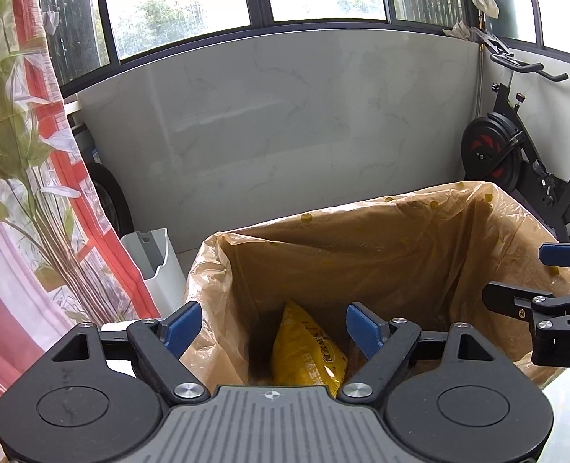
- Tell me by how much the spot at pixel column 235, row 193 is farther from the camera than the spot at pixel column 126, row 134.
- 30.7cm behind.
- Which is nearer in depth, the spot at pixel column 181, row 140 or the spot at pixel column 163, row 377?
- Should be the spot at pixel column 163, row 377.
- what is distance between the spot at pixel column 454, row 29 and the spot at pixel column 235, row 193
- The distance is about 168.9cm.
- please estimate depth for the spot at pixel column 323, row 294
- About 29.2cm.
